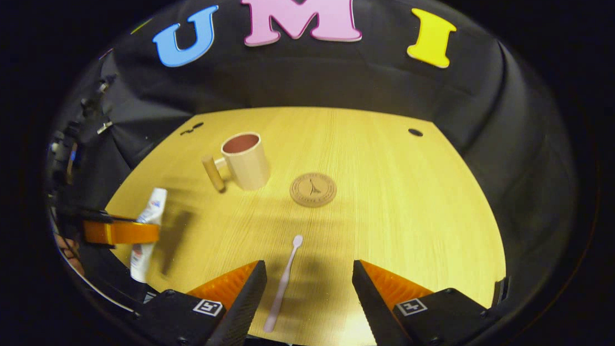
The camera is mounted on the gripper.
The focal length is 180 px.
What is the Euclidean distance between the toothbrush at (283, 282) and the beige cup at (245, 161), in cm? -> My estimate is 23.2 cm.
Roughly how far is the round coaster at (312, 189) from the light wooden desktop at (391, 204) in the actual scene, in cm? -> Roughly 15.4 cm in a straight line.
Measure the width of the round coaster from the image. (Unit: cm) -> About 9.0 cm.
